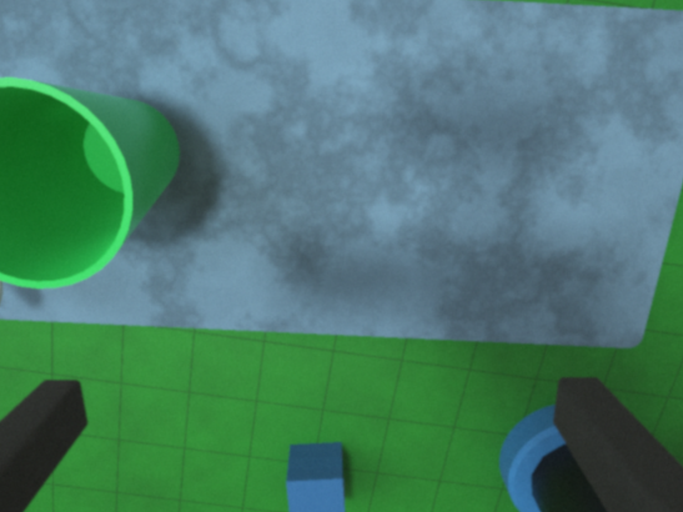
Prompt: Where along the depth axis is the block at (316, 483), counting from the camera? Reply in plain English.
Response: The estimated depth of the block at (316, 483) from the camera is 347 millimeters.

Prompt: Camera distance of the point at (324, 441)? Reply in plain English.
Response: The range from the camera to the point at (324, 441) is 381 millimeters.

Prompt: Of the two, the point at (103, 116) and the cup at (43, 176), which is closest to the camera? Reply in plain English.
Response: Between the cup at (43, 176) and the point at (103, 116), the nearer to the camera turns out to be the point at (103, 116).

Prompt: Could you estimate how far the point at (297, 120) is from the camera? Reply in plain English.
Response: The point at (297, 120) sits 307 millimeters from the camera.

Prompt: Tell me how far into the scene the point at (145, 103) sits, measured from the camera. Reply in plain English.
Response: Measured from the camera, the point at (145, 103) is 301 millimeters away.

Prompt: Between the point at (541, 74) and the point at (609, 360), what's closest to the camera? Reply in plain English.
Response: Comparing how far the point at (541, 74) and the point at (609, 360) are from the camera, the nearer is the point at (541, 74).

